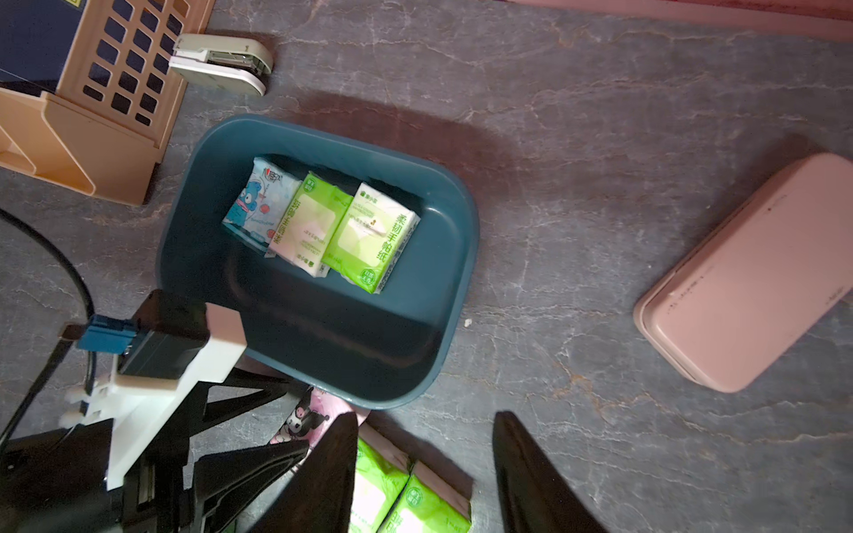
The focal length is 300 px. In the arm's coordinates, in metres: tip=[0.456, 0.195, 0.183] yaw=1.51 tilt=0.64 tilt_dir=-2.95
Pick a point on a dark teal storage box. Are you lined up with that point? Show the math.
Dark teal storage box: pixel (362, 345)
Spot straight below the gripper: (458, 355)
Offset right in the image: about -0.085 m
Offset up in the image: about 0.007 m
Image right, in the arm's axes = (cos(yaw), sin(yaw)) = (cos(1.51), sin(1.51)) = (0.061, 0.998)
Image up, in the arm's axes = (-sin(yaw), cos(yaw)) = (-0.998, 0.061)
Move = offset right * image right + offset up * image up = -0.085 * (0.061, 0.998) + 0.007 * (-0.998, 0.061) = (-0.012, -0.084) m
Goal = tip + move = (0.456, 0.195) + (-0.012, -0.084) = (0.444, 0.111) m
Length of the move = sqrt((-0.012)^2 + (-0.084)^2) = 0.085 m
Lined up (within 0.02 m)? 0.085 >= 0.02, so no
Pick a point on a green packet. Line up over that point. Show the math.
Green packet: pixel (424, 511)
Spot straight below the gripper: (458, 355)
Offset right in the image: about -0.024 m
Offset up in the image: about -0.103 m
Image right, in the arm's axes = (cos(yaw), sin(yaw)) = (cos(1.51), sin(1.51)) = (0.061, 0.998)
Image up, in the arm's axes = (-sin(yaw), cos(yaw)) = (-0.998, 0.061)
Move = offset right * image right + offset up * image up = -0.024 * (0.061, 0.998) + (-0.103) * (-0.998, 0.061) = (0.101, -0.030) m
Goal = tip + move = (0.456, 0.195) + (0.101, -0.030) = (0.557, 0.165) m
Length of the move = sqrt(0.101^2 + (-0.030)^2) = 0.105 m
Lined up before moving (within 0.02 m)? 0.105 >= 0.02, so no
